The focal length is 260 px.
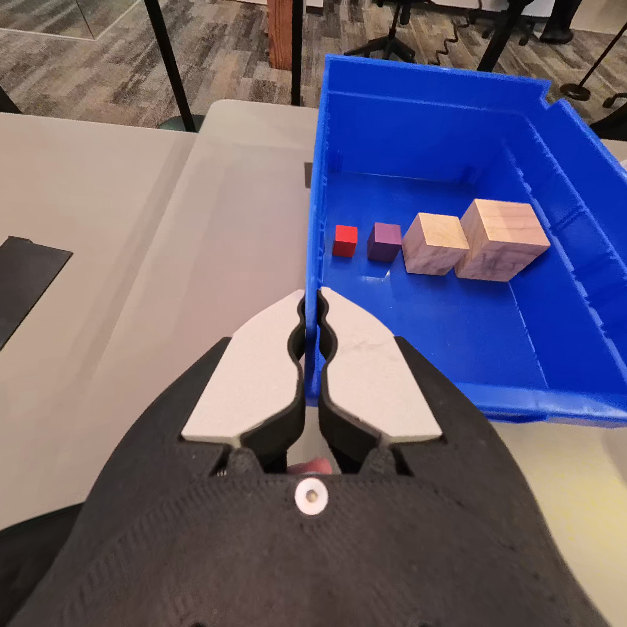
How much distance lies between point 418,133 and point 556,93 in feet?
10.775

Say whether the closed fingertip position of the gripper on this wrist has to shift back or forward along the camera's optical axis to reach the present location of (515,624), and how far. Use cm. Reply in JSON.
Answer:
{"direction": "back", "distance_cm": 10.7}

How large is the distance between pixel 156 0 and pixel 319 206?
154.6 cm

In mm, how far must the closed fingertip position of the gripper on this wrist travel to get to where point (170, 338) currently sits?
134

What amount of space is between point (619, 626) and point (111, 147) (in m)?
0.665

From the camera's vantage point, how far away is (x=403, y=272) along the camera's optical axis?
0.251 m

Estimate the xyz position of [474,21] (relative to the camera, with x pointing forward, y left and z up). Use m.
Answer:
(2.958, -1.809, 3.289)

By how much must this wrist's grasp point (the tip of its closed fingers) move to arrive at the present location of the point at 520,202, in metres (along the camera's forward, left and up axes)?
(0.106, -0.195, 0.095)

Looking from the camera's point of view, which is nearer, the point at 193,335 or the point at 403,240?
the point at 193,335

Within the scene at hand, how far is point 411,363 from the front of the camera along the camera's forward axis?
83 mm

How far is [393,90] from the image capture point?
25.4 cm

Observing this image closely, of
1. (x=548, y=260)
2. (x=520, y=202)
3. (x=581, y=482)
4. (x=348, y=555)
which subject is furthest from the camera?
(x=520, y=202)

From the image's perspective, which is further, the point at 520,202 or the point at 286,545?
the point at 520,202

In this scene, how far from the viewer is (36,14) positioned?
213.9cm

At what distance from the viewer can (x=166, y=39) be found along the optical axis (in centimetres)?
110.1

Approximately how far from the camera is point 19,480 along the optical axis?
0.193 m

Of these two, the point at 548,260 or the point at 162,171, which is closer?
the point at 548,260

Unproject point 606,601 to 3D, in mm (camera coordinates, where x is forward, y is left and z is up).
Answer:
(152, -170, -167)

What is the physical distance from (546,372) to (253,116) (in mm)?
451

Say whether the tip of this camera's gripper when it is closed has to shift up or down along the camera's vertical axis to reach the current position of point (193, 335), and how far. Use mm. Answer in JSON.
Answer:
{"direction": "down", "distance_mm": 28}

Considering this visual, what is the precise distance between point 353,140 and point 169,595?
1.140 ft

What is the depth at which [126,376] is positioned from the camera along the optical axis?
0.191m

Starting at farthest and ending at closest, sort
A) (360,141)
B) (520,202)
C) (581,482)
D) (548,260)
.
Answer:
1. (360,141)
2. (520,202)
3. (548,260)
4. (581,482)

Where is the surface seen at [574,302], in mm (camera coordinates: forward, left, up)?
(194, -193, 8)

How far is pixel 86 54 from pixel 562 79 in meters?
3.965

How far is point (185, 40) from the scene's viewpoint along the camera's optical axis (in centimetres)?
214.8

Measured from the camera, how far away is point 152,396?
0.610 feet
